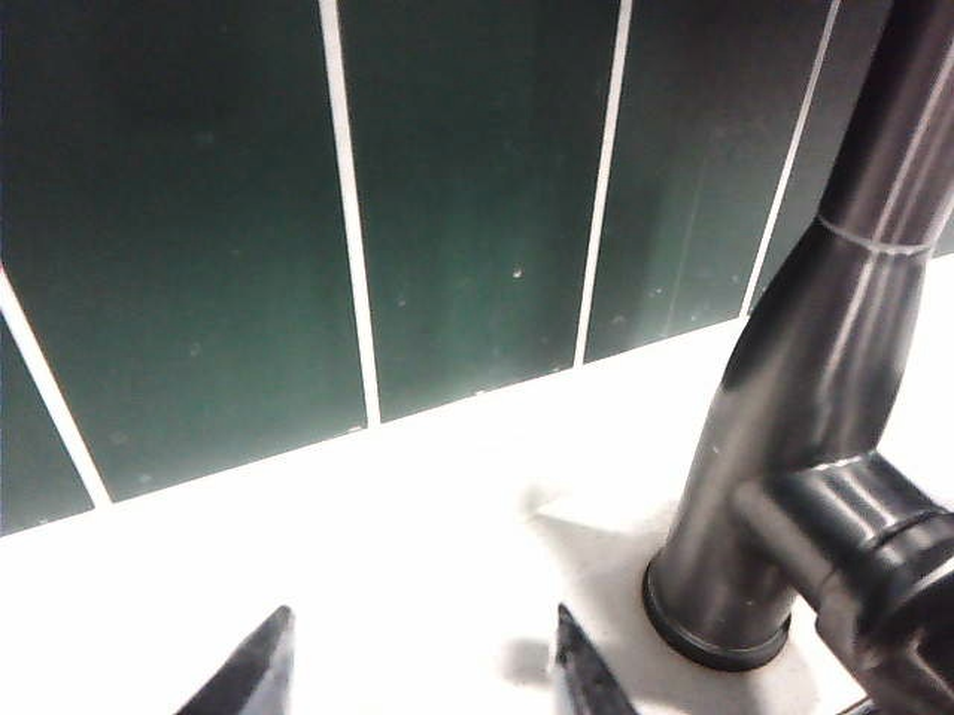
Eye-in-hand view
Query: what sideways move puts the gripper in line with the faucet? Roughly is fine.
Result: Right 83 millimetres.
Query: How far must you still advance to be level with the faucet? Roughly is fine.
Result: About 64 millimetres.
